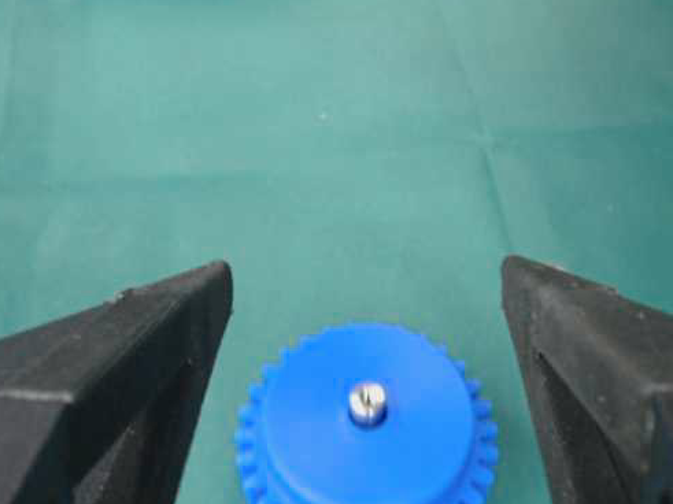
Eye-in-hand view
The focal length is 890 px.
Could you tell me the width of the shaft? Use centimeters. 1.2 centimetres
Depth to the shaft, please. Use centimeters. 28.9 centimetres
